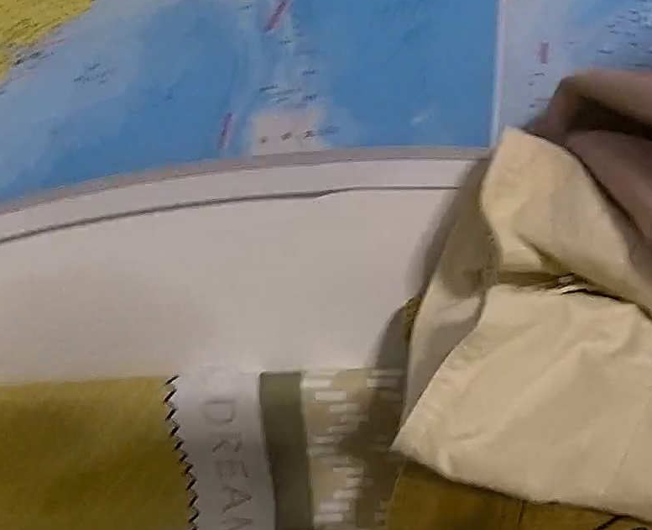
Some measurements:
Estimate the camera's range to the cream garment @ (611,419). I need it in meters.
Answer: I'd estimate 0.141 meters.
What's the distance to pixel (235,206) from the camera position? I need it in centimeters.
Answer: I'd estimate 25.7 centimeters.
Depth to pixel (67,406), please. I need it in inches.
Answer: 11.4 inches or so.
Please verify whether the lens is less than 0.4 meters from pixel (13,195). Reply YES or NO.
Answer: YES
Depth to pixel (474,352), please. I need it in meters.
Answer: The camera is 0.166 meters from pixel (474,352).
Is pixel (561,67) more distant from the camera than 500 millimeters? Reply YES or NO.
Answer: NO
